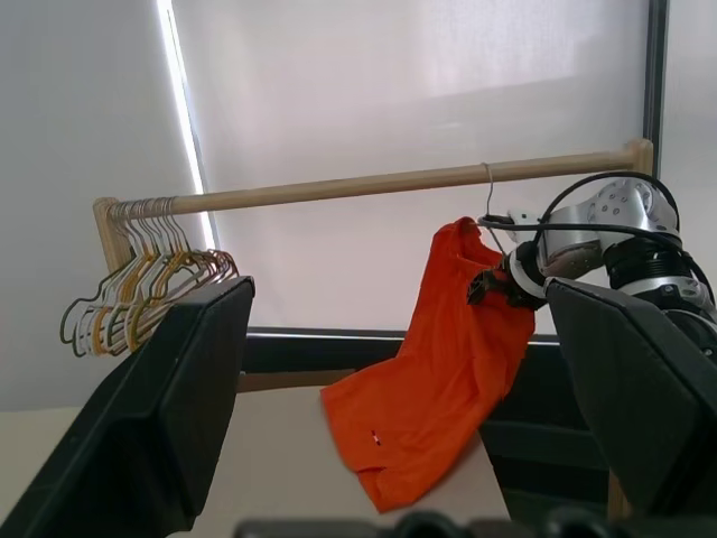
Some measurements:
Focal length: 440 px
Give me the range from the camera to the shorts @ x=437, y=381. Approx. 24.3 inches.
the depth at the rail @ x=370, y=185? Approx. 25.4 inches.
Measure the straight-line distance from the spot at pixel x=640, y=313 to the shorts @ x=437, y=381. Approx. 22.2 inches.
